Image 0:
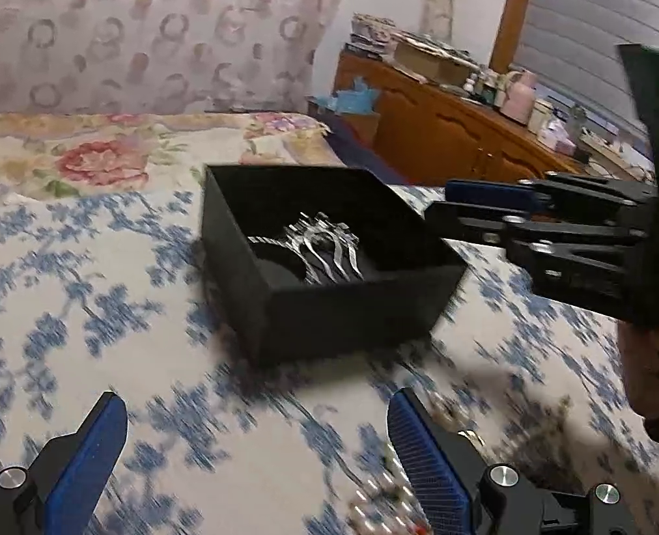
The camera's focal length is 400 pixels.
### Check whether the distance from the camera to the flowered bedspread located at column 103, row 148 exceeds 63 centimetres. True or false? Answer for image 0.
true

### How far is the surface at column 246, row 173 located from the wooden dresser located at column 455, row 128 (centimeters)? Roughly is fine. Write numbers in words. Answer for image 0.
one hundred fifty-six centimetres

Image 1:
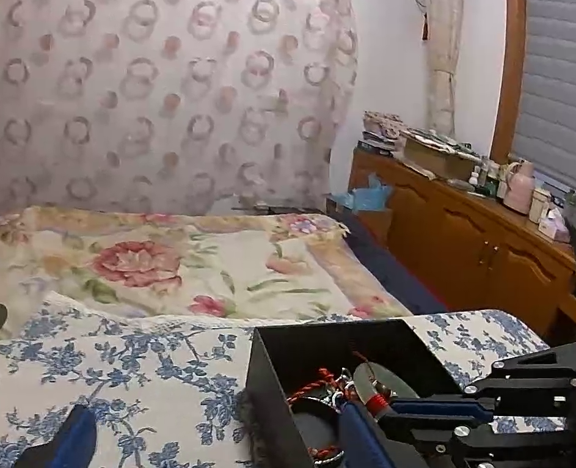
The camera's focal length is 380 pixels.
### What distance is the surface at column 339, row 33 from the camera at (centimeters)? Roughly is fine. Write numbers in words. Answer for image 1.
two hundred two centimetres

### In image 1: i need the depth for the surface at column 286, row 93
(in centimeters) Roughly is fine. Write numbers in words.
two hundred four centimetres

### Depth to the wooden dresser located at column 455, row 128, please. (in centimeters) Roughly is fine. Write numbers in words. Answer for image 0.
one hundred fifty-nine centimetres

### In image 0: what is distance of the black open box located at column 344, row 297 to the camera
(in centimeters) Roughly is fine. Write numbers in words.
nineteen centimetres

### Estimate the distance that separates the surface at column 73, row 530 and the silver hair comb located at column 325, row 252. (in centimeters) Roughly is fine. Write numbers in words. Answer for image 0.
twenty-five centimetres

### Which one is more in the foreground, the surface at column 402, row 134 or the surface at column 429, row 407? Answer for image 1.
the surface at column 429, row 407

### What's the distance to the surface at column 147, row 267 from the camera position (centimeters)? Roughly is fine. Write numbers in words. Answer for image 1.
ninety-nine centimetres

